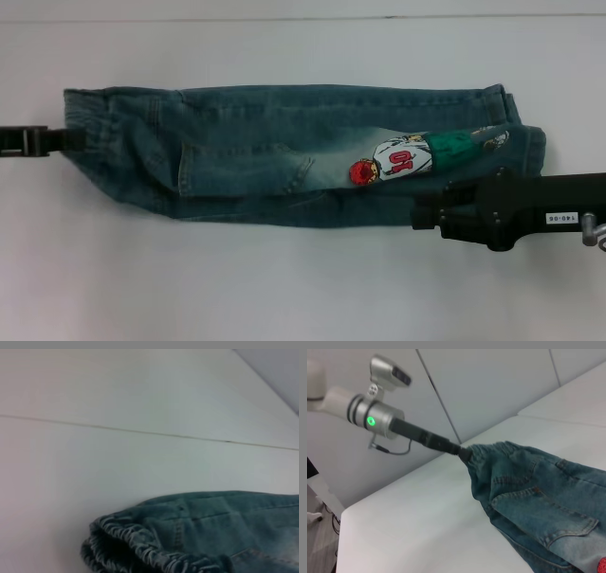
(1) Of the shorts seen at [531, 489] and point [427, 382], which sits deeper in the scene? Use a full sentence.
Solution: Comparing point [427, 382] and the shorts seen at [531, 489], the more distant object is point [427, 382].
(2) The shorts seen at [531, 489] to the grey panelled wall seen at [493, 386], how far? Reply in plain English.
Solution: Straight-line distance, the shorts seen at [531, 489] to the grey panelled wall seen at [493, 386]: 46.0 centimeters.
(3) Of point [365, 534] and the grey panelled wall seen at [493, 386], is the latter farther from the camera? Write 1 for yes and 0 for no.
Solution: 1
